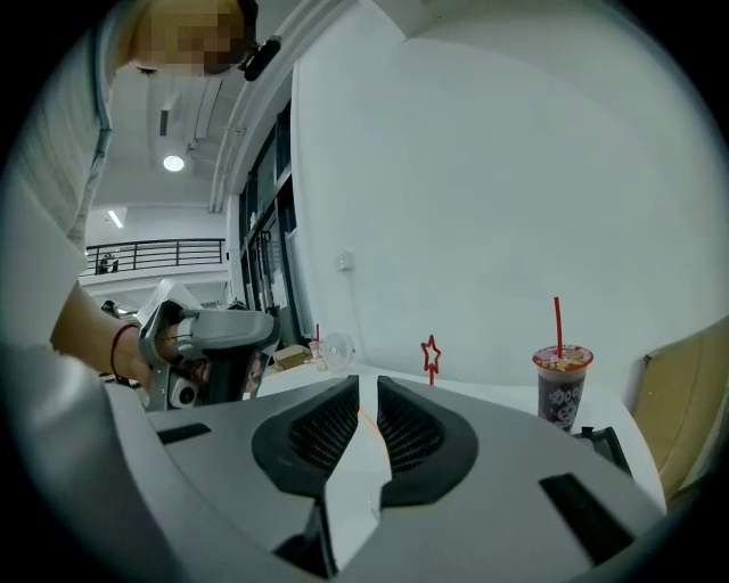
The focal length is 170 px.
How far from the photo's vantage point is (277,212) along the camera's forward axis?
6.432 ft

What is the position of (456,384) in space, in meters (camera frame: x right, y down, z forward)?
(0.249, 0.261, 0.415)

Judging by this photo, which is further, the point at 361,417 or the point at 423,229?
the point at 423,229

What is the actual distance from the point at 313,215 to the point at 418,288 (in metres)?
0.79

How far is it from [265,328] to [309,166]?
127.5cm

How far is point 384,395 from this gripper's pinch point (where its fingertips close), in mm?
24

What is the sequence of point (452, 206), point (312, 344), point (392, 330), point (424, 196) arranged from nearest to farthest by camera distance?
point (452, 206), point (424, 196), point (392, 330), point (312, 344)

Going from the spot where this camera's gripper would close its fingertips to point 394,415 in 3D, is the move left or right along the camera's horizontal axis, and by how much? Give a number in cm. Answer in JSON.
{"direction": "right", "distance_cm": 2.3}

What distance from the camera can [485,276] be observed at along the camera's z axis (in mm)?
450

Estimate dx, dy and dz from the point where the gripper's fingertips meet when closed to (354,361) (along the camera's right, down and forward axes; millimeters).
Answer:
(-38, 215, 519)

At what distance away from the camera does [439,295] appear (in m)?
0.55

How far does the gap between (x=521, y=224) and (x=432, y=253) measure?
286mm

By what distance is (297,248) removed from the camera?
1.85m

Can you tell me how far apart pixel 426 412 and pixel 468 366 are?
56.7 cm

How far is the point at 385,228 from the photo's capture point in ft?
2.19

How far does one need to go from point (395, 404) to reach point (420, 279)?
54.7 centimetres

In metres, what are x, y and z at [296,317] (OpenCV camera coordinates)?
(-0.817, 0.308, 1.923)

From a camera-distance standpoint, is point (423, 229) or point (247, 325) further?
point (423, 229)

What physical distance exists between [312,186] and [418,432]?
48.61 inches

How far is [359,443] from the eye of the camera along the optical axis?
27.6cm

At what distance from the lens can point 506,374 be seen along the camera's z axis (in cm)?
41.6

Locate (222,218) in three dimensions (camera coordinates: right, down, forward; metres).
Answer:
(-4.396, -2.226, 4.136)

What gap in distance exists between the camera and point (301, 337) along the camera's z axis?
190.4 centimetres

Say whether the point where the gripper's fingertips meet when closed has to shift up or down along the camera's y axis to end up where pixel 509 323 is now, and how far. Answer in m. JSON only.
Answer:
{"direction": "down", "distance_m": 0.043}

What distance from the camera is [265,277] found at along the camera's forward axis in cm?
245.3

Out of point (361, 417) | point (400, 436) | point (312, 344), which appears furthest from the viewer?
point (312, 344)

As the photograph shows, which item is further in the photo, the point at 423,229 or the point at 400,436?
the point at 423,229
